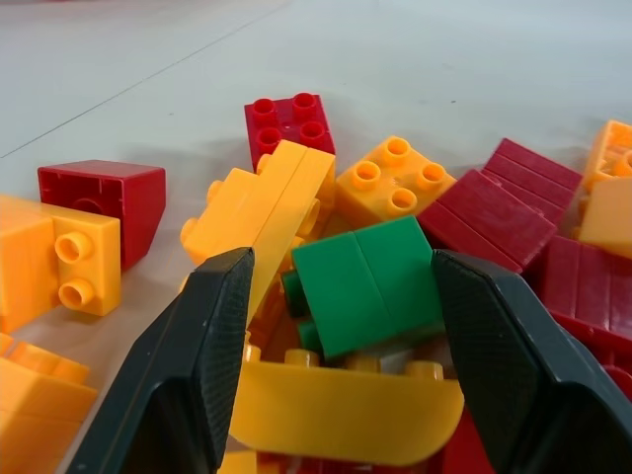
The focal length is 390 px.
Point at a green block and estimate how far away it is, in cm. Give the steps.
Position in the image: (396, 247)
Edges: (385, 222), (429, 335)
Apparent span = sqrt((429 - 385)**2 + (335 - 222)**2) = 121 px
Physical span ~ 3.3 cm
Distance = focal length * physical span / apparent span = 390 * 3.3 / 121 = 10.6 cm
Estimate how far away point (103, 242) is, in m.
0.109
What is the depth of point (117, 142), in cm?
17.9
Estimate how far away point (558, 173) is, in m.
0.127
